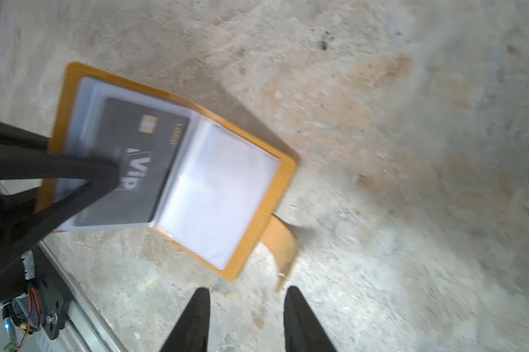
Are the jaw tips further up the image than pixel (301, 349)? Yes.
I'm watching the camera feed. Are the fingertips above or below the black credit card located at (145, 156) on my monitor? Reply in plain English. In the frame, the fingertips are below the black credit card located at (145, 156).
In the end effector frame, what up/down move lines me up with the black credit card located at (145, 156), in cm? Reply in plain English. In the tool frame, the black credit card located at (145, 156)'s up/down displacement from the approach line is 0.6 cm up.
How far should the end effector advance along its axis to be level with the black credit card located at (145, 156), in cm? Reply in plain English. The fingertips would draw even with the black credit card located at (145, 156) after a forward move of 9.7 cm.
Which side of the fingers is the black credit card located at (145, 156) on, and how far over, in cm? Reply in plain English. The lateral move that lines the hand up with the black credit card located at (145, 156) is 7.2 cm left.
